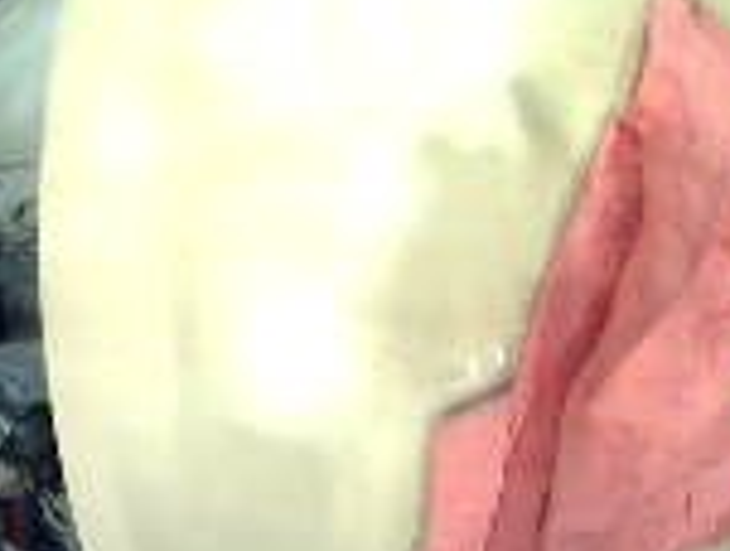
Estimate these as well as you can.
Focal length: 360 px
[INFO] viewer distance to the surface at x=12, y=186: 113.3 cm.
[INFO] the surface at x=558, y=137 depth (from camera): 17.7 cm.
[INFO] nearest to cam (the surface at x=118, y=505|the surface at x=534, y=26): The surface at x=534, y=26.
